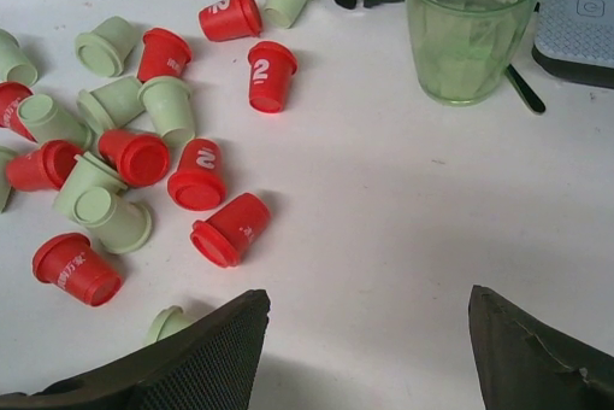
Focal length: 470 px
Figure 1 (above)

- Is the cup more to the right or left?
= left
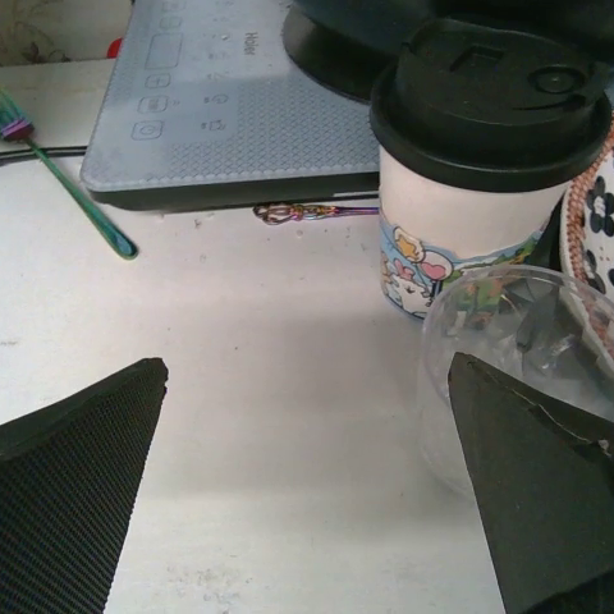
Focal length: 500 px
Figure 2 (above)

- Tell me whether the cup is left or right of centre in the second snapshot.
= right
